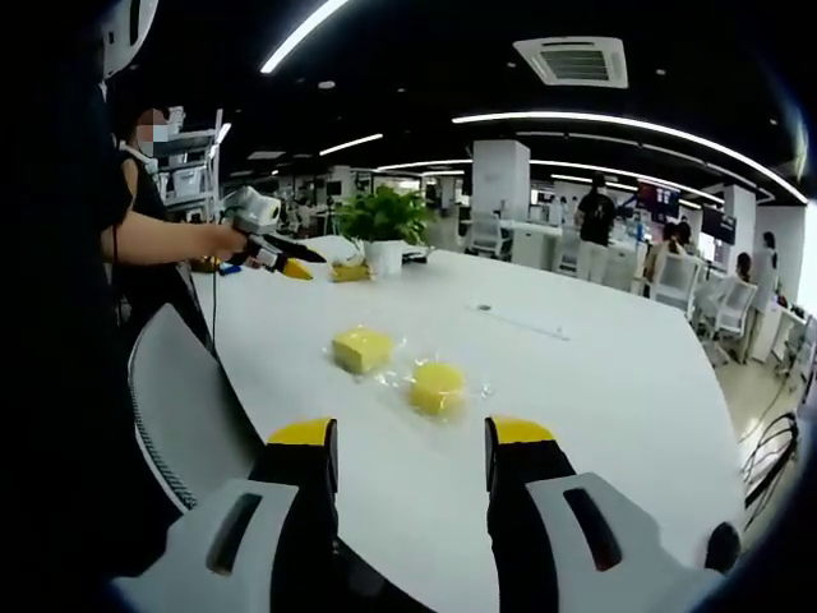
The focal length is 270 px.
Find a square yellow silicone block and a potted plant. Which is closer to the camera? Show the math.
Square yellow silicone block: pixel (361, 350), depth: about 43.9 cm
Potted plant: pixel (384, 217), depth: about 87.4 cm
Depths: 43.9 < 87.4
Closer to the camera: square yellow silicone block
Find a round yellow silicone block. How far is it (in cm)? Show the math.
Position in the image: (438, 388)
Opposite edges: (411, 389), (464, 389)
Span in the image = 464 - 411 = 53 px
Physical span: about 7.3 cm
Distance = focal length * physical span / span in the image = 270 * 7.3 / 53 = 37.2 cm
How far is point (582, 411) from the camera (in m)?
0.326
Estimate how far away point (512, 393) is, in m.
0.385
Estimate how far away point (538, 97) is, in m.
2.685
